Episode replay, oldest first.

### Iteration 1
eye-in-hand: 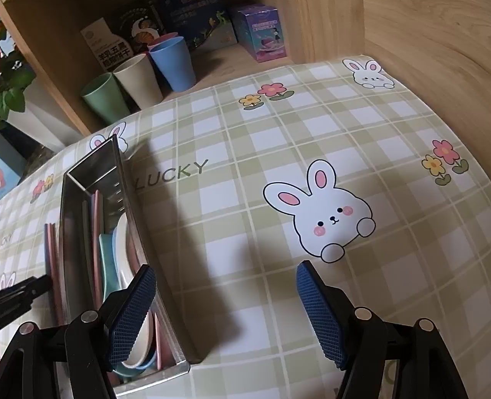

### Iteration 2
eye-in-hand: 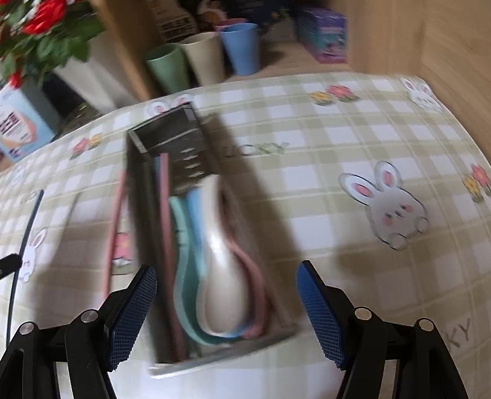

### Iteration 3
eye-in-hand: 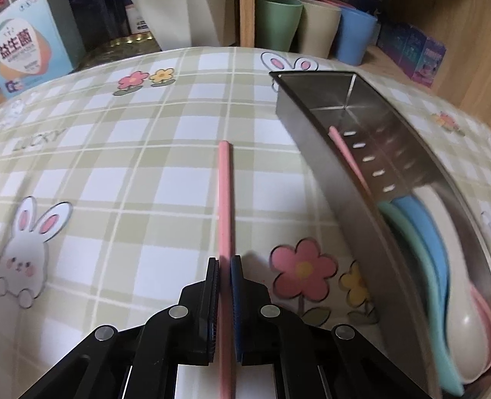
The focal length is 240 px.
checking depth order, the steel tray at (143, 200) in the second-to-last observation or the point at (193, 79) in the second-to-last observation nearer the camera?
the steel tray at (143, 200) in the second-to-last observation
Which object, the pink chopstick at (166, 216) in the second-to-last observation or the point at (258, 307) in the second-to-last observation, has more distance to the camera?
the pink chopstick at (166, 216) in the second-to-last observation
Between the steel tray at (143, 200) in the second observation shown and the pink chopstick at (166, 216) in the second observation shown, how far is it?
3.5 centimetres
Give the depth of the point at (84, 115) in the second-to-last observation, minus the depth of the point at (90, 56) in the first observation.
14.3 centimetres
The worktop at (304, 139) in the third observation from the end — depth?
25.0 centimetres
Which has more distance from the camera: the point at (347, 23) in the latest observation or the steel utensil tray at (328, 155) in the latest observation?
the point at (347, 23) in the latest observation
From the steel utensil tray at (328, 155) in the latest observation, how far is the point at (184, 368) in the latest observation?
14.5 centimetres
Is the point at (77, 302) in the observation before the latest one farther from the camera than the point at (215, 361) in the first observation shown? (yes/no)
yes
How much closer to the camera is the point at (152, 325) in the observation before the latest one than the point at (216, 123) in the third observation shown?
6.2 centimetres
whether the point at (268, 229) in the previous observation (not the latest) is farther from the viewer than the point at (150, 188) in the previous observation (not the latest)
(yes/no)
no
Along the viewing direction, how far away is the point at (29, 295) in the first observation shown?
15.4 centimetres
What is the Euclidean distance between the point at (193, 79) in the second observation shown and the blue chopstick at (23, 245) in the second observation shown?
44.8 centimetres
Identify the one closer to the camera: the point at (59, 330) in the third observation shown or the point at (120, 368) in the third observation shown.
the point at (120, 368) in the third observation shown
